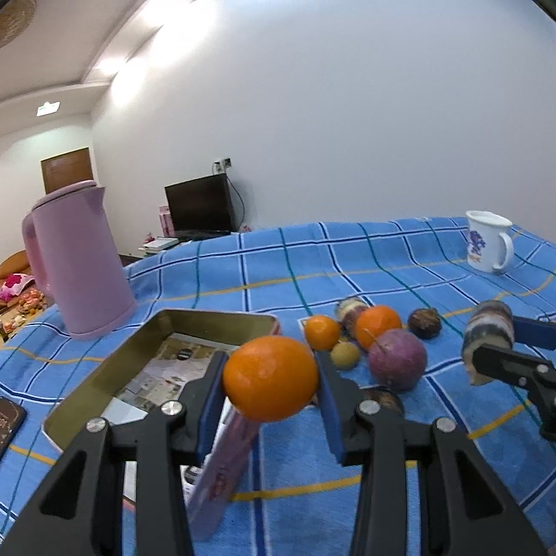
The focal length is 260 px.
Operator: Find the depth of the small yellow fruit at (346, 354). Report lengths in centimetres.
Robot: 22.4 centimetres.
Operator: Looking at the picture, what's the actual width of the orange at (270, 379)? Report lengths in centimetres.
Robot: 3.7 centimetres.
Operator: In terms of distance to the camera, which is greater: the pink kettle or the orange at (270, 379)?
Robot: The pink kettle.
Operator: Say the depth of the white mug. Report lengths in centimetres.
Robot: 32.9 centimetres.
